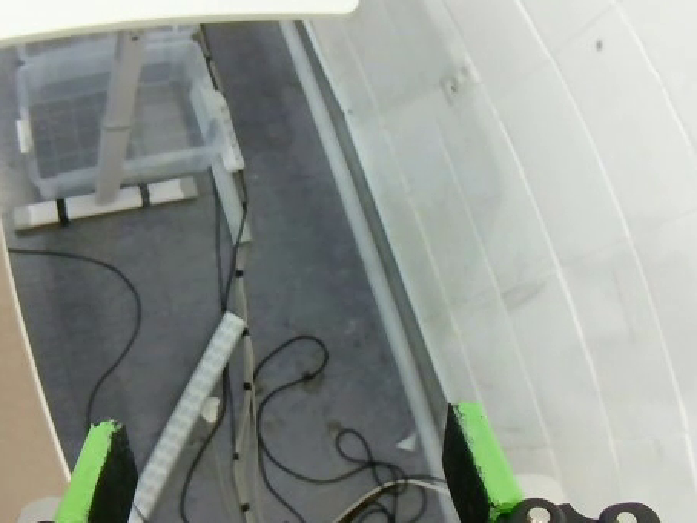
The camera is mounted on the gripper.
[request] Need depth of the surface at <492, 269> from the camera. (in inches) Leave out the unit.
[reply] 52.1
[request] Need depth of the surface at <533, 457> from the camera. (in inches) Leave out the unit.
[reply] 51.6
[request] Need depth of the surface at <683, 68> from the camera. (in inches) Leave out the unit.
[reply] 31.4
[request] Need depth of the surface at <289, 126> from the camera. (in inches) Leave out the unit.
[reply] 66.8
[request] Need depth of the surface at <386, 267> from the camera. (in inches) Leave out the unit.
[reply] 64.9
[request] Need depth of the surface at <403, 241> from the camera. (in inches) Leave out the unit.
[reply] 63.3
